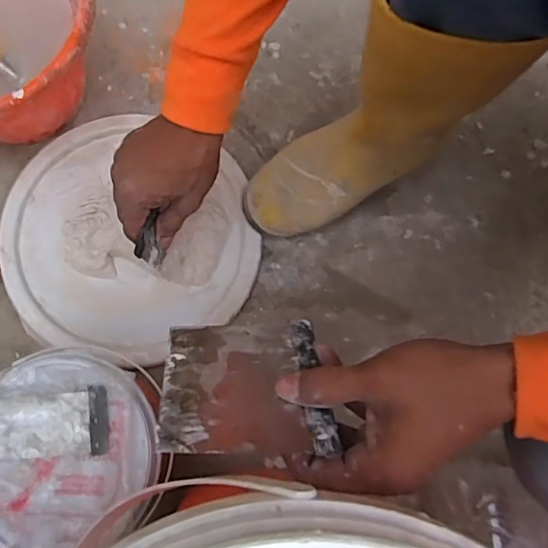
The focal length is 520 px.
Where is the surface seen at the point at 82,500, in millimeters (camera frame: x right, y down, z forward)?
(-149, 175, 391)

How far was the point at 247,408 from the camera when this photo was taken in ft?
1.056

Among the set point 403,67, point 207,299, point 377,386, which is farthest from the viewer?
point 207,299

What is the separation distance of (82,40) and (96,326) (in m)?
0.298

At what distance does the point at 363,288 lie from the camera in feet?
2.031

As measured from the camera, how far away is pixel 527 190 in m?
0.662

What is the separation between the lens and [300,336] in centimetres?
38.0

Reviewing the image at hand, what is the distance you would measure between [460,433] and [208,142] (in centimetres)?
27.6

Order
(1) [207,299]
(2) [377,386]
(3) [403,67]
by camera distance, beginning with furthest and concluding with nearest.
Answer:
(1) [207,299] > (3) [403,67] > (2) [377,386]

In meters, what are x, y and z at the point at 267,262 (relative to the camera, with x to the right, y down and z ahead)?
(-0.012, -0.013, 0.615)

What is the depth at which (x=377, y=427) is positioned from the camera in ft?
0.989

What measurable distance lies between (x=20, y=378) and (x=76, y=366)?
4.6 centimetres

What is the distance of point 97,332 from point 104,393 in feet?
0.563

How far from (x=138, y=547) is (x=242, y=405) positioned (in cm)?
11.7

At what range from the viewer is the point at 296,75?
2.199ft

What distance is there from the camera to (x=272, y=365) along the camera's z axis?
14.02 inches

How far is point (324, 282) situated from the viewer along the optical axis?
616 mm

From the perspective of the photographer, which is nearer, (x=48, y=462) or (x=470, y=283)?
(x=48, y=462)

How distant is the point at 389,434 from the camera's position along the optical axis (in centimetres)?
29.3

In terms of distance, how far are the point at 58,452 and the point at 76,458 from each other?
0.015 metres

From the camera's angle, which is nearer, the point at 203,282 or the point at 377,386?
the point at 377,386

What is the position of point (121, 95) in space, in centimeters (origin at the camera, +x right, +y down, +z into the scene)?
(-19.7, -22.6, 63.8)
